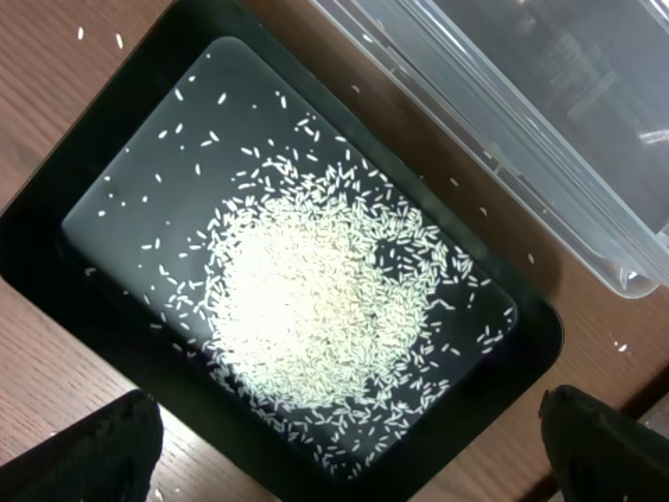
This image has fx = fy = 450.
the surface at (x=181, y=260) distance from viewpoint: 277mm
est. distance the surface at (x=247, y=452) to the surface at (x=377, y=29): 262mm
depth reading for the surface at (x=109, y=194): 270mm
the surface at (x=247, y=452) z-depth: 282mm
